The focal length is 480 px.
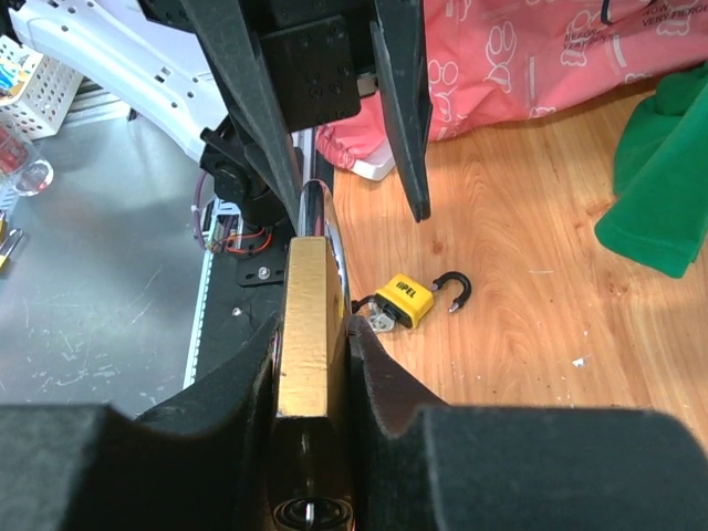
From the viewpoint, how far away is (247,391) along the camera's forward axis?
3.30 inches

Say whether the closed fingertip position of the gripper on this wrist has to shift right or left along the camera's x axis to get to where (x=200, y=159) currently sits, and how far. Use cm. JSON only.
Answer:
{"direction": "left", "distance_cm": 13.7}

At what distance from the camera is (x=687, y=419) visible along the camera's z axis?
37.5cm

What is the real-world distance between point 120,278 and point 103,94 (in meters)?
0.405

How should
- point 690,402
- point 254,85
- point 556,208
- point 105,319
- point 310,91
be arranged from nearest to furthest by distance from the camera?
point 254,85
point 310,91
point 690,402
point 556,208
point 105,319

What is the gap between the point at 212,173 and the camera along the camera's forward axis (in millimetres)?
459

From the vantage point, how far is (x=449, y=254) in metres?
0.495

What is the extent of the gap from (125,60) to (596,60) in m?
0.473

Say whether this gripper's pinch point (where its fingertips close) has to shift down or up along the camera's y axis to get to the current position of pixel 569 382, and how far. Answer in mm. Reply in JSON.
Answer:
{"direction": "down", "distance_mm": 80}

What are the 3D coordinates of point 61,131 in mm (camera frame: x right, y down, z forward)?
(-481, -221, 763)

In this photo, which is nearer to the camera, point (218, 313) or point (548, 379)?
point (548, 379)

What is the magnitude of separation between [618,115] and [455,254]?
0.831 ft

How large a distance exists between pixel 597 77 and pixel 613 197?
13.5 centimetres

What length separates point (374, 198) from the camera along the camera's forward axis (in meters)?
0.555

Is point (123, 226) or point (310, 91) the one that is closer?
point (310, 91)

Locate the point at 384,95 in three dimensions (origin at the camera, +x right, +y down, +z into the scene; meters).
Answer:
(0.012, -0.067, 0.188)

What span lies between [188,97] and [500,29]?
30.0 centimetres

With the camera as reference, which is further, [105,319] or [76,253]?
[76,253]

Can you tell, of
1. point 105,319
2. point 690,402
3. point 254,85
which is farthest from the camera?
point 105,319

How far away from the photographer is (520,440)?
0.110 ft

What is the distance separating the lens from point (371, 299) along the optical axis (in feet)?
1.534

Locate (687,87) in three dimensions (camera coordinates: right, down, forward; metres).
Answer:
(0.329, -0.175, 0.474)

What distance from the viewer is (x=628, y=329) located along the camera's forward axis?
41.9 centimetres

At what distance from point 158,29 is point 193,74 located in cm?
5.1

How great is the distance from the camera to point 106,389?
49.5 centimetres

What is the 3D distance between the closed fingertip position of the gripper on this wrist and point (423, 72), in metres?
0.105

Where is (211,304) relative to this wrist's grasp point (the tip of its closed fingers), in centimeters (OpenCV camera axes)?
(-14.7, 2.5, 37.3)
